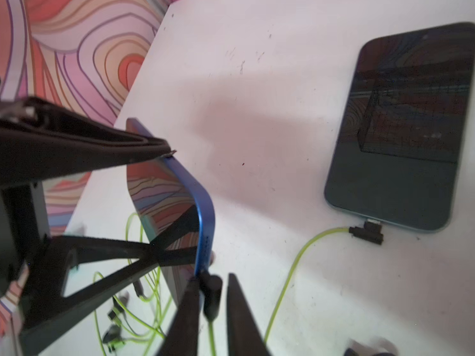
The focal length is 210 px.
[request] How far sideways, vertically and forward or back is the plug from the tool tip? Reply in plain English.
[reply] The gripper-frame move from the fingertips to the plug is 1 millimeter to the left, 1 millimeter down and 4 millimeters back.
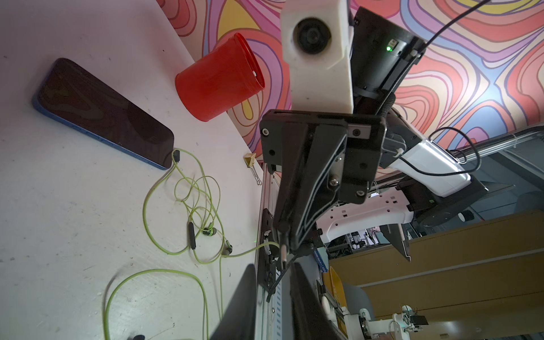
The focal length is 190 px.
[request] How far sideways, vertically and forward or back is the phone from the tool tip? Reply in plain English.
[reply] The gripper-frame move from the fingertips to the phone is 201 millimeters to the left, 39 millimeters up and 160 millimeters forward.
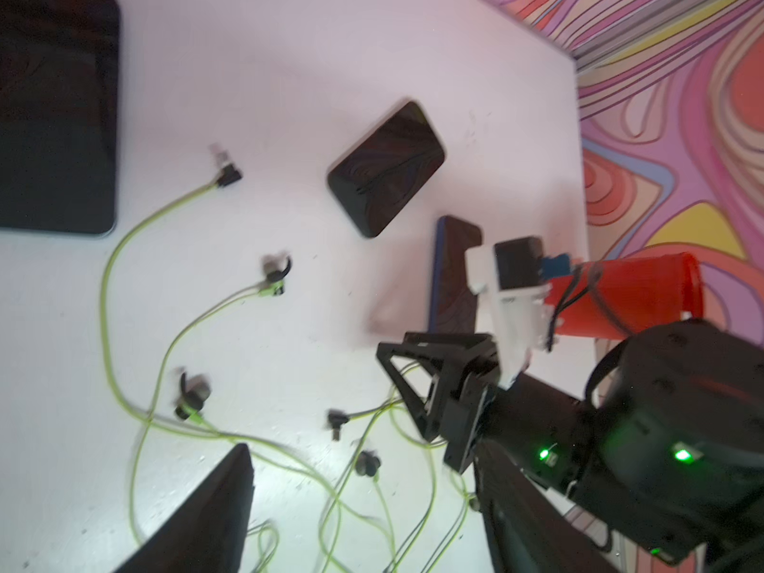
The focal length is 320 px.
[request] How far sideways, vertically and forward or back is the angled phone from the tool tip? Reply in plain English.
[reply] The gripper-frame move from the fingertips to the angled phone is 21 millimeters to the right, 37 millimeters up and 274 millimeters forward.
